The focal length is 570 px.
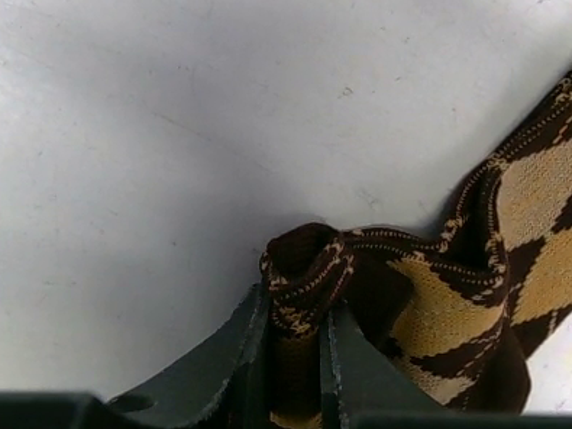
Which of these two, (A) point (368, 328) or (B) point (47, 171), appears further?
(A) point (368, 328)

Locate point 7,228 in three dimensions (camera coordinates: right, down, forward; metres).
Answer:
(-0.063, 0.003, 0.132)

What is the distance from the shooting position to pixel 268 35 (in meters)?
0.132

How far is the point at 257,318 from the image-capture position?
118 millimetres

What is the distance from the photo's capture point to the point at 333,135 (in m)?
0.148

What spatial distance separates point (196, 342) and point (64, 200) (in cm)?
5.5

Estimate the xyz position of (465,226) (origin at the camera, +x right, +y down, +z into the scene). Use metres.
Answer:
(0.053, 0.004, 0.165)

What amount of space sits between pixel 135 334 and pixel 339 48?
3.61 inches

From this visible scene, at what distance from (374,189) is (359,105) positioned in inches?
0.99

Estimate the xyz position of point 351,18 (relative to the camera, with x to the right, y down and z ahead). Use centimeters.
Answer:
(1.6, -4.7, 13.7)

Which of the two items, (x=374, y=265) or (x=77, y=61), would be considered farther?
(x=374, y=265)

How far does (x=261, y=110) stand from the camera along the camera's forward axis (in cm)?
13.9

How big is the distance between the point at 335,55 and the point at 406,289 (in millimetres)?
66

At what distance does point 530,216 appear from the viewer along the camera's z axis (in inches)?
6.78

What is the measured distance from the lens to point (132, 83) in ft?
0.419

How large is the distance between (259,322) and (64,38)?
71 millimetres

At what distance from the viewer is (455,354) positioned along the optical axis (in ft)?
0.525

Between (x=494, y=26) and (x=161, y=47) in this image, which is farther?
(x=494, y=26)

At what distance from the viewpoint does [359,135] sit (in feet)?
0.495

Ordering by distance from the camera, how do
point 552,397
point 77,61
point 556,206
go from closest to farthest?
1. point 77,61
2. point 556,206
3. point 552,397

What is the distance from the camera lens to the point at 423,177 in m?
0.163

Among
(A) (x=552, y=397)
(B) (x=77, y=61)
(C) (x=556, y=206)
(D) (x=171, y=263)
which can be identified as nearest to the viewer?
(B) (x=77, y=61)
